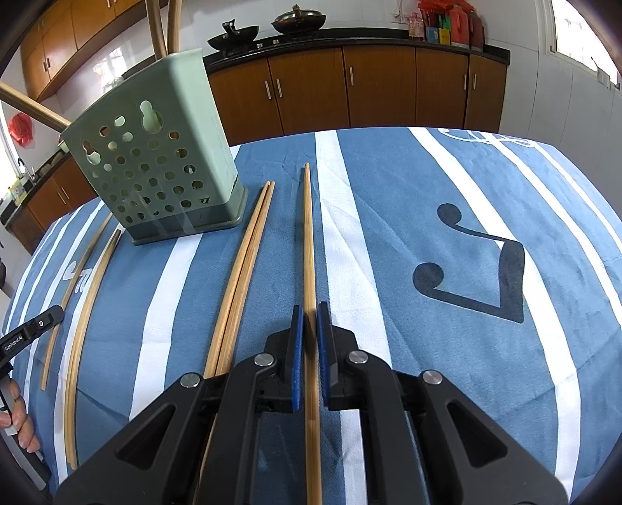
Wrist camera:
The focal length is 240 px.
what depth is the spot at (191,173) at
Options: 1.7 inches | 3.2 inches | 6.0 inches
6.0 inches
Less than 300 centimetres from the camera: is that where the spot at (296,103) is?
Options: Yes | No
Yes
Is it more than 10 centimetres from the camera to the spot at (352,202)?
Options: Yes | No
Yes
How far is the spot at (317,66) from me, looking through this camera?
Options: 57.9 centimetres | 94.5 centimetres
94.5 centimetres
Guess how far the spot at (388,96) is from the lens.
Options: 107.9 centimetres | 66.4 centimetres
107.9 centimetres
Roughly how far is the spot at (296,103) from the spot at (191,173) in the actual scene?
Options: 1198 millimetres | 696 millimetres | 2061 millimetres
1198 millimetres
